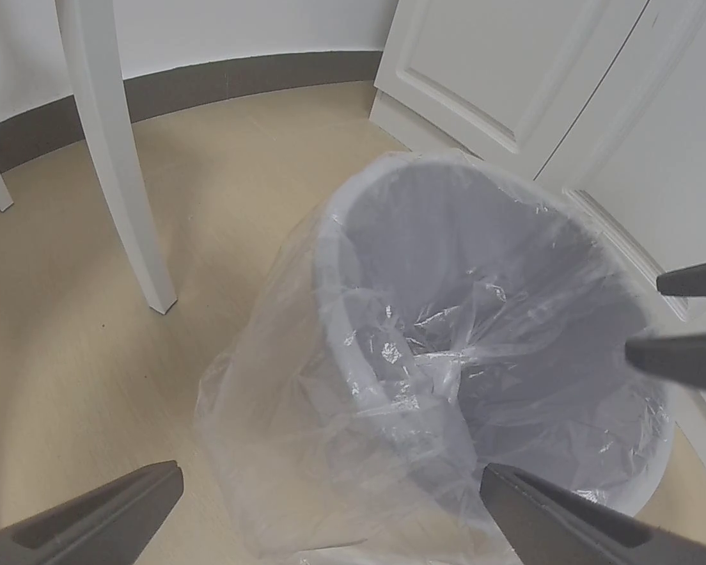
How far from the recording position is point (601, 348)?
7.63 inches

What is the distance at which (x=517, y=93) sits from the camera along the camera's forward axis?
483 mm

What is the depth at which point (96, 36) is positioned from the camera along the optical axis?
13.1cm

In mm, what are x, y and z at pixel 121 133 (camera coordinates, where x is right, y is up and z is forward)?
(-159, 107, 187)

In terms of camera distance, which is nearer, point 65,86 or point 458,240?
point 458,240

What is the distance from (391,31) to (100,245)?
0.661 metres

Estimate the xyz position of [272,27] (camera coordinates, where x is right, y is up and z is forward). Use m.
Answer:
(-0.168, 0.569, 0.616)

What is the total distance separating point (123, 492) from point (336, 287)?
10.0 cm

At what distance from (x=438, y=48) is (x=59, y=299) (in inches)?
28.67

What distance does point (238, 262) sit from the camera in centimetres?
41.6

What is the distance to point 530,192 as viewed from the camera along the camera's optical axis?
21.7 cm

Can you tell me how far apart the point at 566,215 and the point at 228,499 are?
368 millimetres

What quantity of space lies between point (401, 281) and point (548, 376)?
129 millimetres

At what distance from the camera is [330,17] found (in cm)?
68.8

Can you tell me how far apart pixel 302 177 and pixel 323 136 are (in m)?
0.165

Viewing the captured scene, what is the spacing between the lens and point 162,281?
314mm

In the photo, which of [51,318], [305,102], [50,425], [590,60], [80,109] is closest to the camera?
[80,109]

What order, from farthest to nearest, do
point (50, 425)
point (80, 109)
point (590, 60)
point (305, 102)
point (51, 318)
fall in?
point (305, 102) → point (590, 60) → point (51, 318) → point (50, 425) → point (80, 109)

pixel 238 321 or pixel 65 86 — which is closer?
pixel 238 321

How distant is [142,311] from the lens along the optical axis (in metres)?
0.338

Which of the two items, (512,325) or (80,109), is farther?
(512,325)

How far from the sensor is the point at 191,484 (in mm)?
251

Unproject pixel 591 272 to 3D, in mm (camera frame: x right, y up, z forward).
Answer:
(167, 9, 205)
